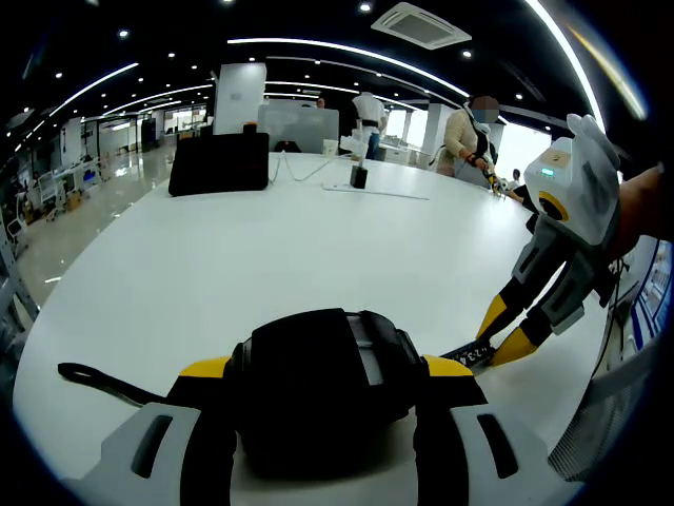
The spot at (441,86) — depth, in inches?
145.6
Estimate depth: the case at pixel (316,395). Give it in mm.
63
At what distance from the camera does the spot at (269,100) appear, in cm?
463.8
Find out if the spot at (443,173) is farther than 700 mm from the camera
Yes
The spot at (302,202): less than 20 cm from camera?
No
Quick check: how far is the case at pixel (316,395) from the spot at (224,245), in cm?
24.9
